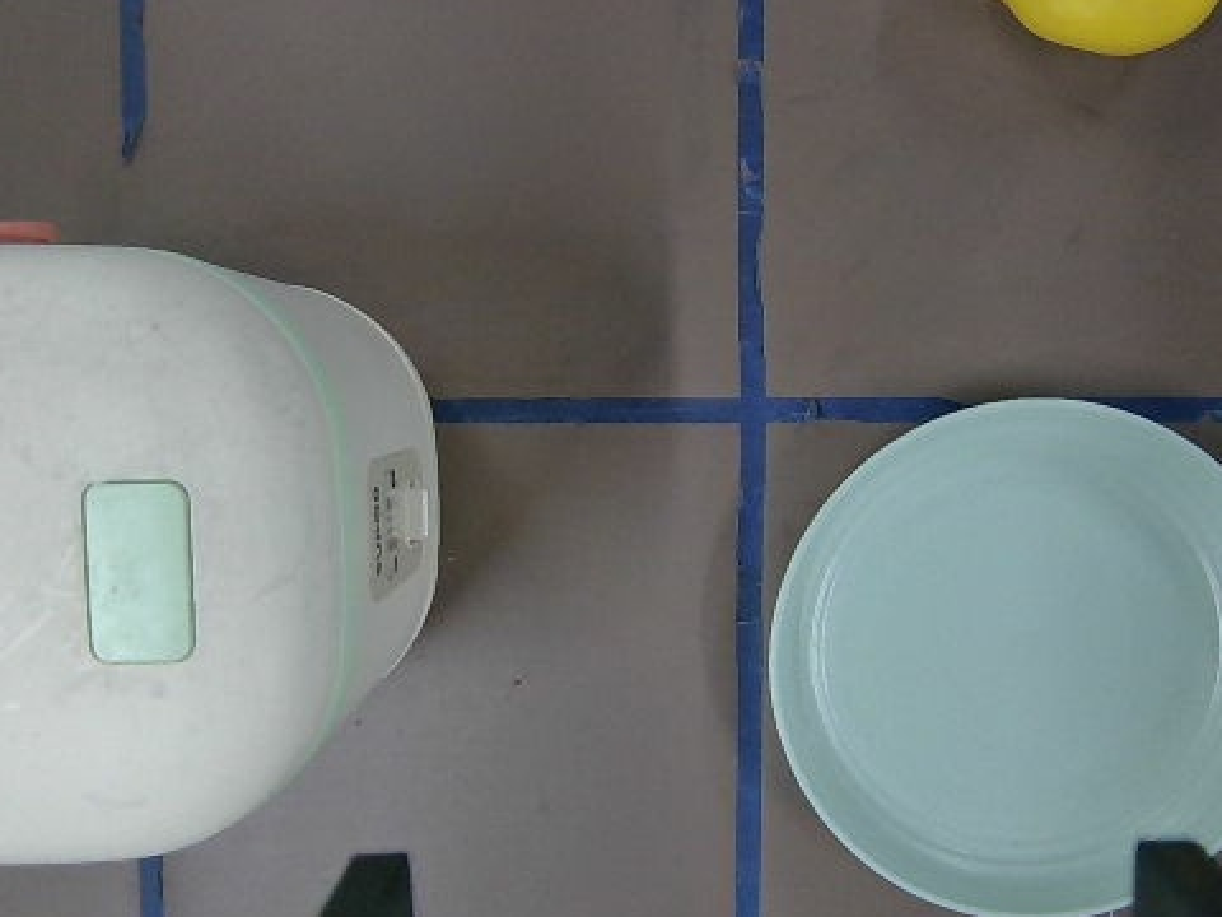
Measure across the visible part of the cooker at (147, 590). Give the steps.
Real size ≈ 15.7 cm
Edges: (147, 250), (147, 854)
Apparent size = 854 - 250 = 604 px
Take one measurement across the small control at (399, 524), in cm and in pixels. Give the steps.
Real size ≈ 4.2 cm
Edges: (397, 452), (401, 582)
Apparent size = sqrt((401 - 397)^2 + (582 - 452)^2) = 130 px
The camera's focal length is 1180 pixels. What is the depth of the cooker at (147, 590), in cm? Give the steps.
Distance from the camera = focal length * real size / apparent size = 1180 * 15.7 / 604 = 30.7 cm
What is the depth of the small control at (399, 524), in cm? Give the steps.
Distance from the camera = focal length * real size / apparent size = 1180 * 4.2 / 130 = 38.1 cm
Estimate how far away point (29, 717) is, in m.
0.293
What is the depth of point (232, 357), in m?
0.295
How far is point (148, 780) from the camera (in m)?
0.298
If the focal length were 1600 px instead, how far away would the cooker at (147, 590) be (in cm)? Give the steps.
Distance from the camera = focal length * real size / apparent size = 1600 * 15.7 / 604 = 41.6 cm
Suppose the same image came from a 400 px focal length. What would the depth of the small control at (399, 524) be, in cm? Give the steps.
Distance from the camera = focal length * real size / apparent size = 400 * 4.2 / 130 = 12.9 cm
